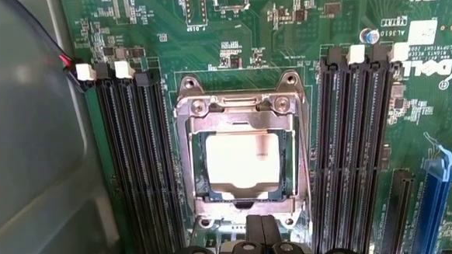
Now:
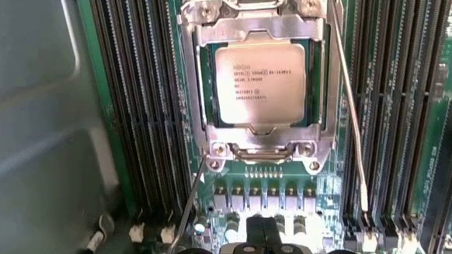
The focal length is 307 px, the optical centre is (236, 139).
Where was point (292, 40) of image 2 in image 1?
[268, 130]
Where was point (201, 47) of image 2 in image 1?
[193, 134]
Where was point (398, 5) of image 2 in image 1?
[350, 104]
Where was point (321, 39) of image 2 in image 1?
[291, 129]
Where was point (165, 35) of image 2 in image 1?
[162, 124]
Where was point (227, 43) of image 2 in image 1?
[215, 132]
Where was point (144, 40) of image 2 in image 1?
[144, 127]
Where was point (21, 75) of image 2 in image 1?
[45, 173]
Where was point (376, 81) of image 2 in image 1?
[336, 158]
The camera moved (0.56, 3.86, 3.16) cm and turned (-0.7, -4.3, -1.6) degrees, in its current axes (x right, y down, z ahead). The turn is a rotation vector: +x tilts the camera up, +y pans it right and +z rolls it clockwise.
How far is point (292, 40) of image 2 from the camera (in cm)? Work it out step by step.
Match in image 1: (268, 130)
Lens distortion: small
With the camera's turn undone = (268, 130) rotated by (0.7, 4.3, 1.6) degrees = (292, 127)
Parallax in y = 127 − 40 = 87 px
Pixels from centre = 127 − 139 = -12 px
Depth = (focal length × move down − pixels from centre × move ahead) / parallax = (307 × 3.86 − (-12) × 3.16) / 87 = (1185.02 − (-37.92)) / 87 = 1222.94 / 87 = 14.1 cm
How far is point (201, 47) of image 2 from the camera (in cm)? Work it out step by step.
Match in image 1: (193, 134)
Lens distortion: small
With the camera's turn undone = (193, 134) rotated by (0.7, 4.3, 1.6) degrees = (216, 129)
Parallax in y = 129 − 47 = 82 px
Pixels from centre = 129 − 139 = -10 px
Depth = (focal length × move down − pixels from centre × move ahead) / parallax = (307 × 3.86 − (-10) × 3.16) / 82 = (1185.02 − (-31.6)) / 82 = 1216.62 / 82 = 14.8 cm
